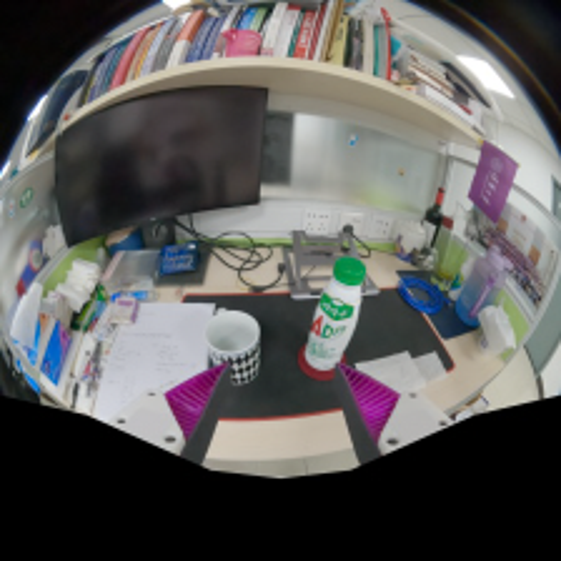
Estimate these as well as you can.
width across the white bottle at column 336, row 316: 0.054 m
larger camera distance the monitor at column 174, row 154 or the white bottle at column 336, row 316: The monitor
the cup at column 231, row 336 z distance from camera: 0.342 m
